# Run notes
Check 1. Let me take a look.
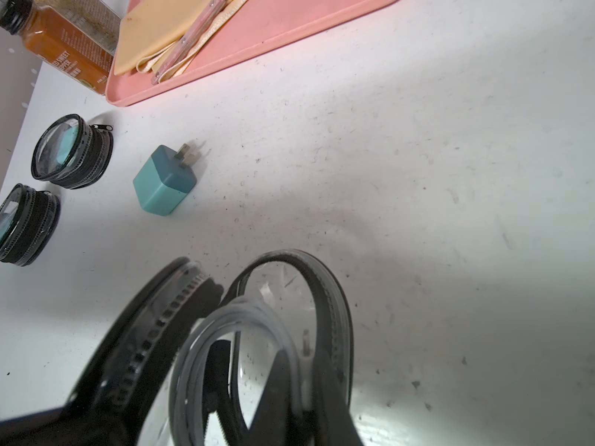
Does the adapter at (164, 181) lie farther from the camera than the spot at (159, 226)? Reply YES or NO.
NO
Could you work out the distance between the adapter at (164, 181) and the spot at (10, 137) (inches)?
23.0 inches
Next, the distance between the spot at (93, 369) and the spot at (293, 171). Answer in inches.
5.9 inches
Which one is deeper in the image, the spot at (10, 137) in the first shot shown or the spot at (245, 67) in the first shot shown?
the spot at (10, 137) in the first shot shown
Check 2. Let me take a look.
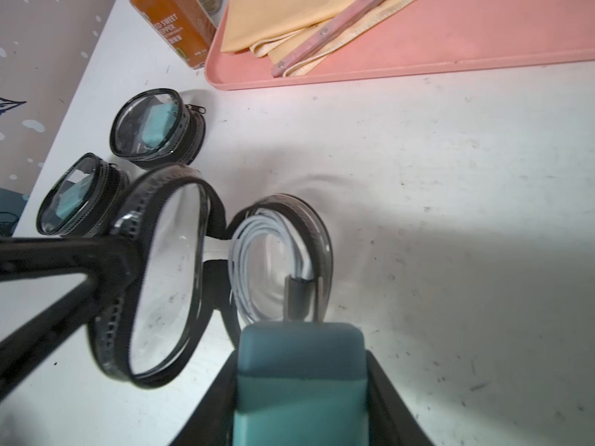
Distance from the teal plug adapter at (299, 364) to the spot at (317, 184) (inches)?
5.7 inches
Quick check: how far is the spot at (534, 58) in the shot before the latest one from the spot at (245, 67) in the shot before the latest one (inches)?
8.4 inches
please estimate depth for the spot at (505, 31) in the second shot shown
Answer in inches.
6.7 inches
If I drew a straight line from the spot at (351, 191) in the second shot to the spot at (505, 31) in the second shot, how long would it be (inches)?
5.8 inches
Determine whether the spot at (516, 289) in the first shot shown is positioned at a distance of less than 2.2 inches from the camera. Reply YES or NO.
NO
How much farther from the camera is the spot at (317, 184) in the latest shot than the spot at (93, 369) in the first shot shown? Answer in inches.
5.3 inches
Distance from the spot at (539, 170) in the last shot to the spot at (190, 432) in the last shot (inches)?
8.1 inches
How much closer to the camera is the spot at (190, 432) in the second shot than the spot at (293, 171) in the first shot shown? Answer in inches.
5.0 inches
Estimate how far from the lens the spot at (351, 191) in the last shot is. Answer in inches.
7.4 inches
